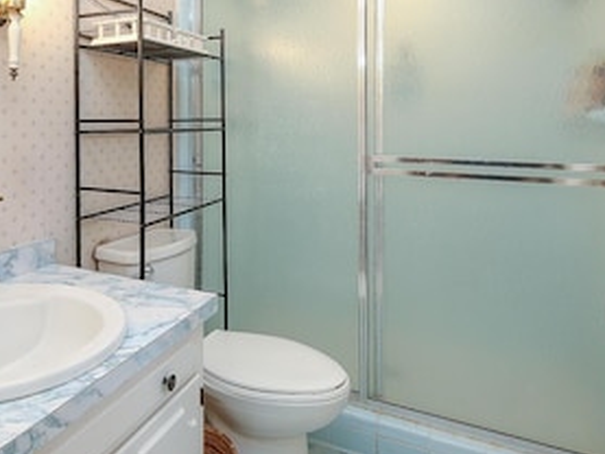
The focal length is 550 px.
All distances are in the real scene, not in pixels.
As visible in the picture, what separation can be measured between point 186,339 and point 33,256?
568mm

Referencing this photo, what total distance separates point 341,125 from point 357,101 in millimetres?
107

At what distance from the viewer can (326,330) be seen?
235 centimetres

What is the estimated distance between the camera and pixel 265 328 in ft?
7.92

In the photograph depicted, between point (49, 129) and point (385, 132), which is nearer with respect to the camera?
point (49, 129)

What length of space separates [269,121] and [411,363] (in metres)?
1.08

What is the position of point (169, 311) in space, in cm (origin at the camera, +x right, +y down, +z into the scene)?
(-31, 19, 124)

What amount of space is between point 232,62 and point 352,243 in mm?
899

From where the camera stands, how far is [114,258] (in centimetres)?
172

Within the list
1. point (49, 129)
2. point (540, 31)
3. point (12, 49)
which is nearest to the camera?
point (12, 49)

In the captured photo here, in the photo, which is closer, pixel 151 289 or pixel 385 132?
pixel 151 289

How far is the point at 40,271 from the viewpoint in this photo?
147cm

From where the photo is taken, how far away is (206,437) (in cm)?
186

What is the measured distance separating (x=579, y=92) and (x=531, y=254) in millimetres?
547

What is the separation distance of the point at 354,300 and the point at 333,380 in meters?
0.58

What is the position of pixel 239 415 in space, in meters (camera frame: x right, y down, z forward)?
(-0.21, 0.56, 1.70)

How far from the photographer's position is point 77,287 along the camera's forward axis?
53.0 inches

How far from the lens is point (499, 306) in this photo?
2.17 m

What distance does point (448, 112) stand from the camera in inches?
82.9

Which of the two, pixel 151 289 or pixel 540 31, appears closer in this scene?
pixel 151 289

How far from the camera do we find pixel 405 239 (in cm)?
221

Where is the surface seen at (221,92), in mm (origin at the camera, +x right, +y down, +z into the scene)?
(-359, -574, 2294)

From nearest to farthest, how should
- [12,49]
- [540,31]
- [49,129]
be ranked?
[12,49] → [49,129] → [540,31]
